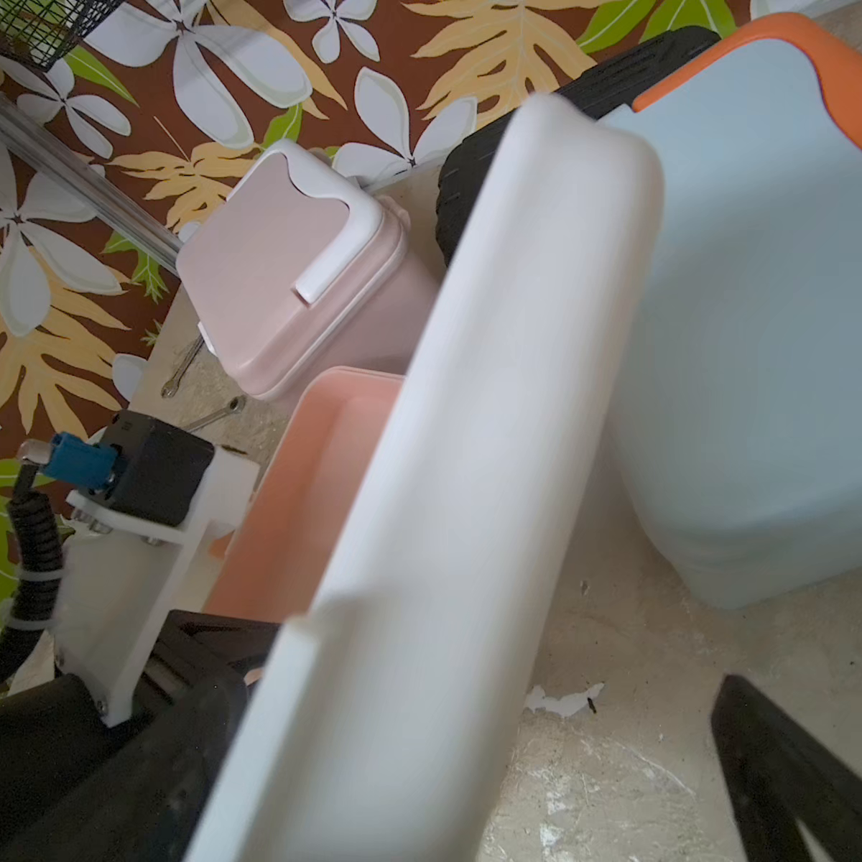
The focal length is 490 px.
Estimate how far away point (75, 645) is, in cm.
17.4
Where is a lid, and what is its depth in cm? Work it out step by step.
Pixel: (296, 223)
Edges: (209, 345), (348, 181)
Size in pixels = sqrt((348 - 209)^2 + (345 - 181)^2) = 215 px
Real size: about 14.9 cm
Distance = focal length * real size / size in pixels = 490 * 14.9 / 215 = 34.0 cm
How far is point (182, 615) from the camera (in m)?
0.208
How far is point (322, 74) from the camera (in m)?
0.558
